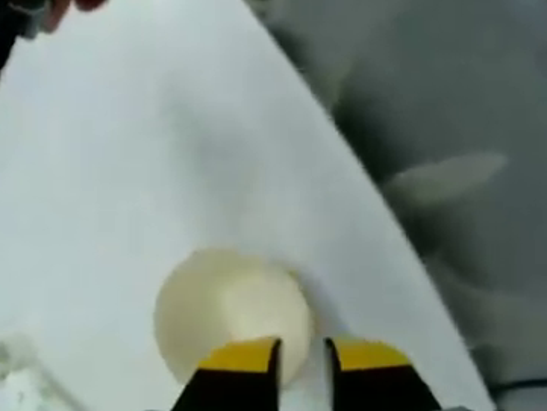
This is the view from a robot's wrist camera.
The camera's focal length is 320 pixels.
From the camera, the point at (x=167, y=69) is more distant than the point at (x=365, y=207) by 49 mm.
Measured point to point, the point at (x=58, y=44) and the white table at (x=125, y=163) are 241 mm apart.
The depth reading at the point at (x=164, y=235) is 244 mm.
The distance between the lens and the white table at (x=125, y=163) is 262 mm.
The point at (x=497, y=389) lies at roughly 188 mm from the camera.
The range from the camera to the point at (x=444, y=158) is 204 mm.
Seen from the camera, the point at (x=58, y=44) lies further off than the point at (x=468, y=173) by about 126 mm.
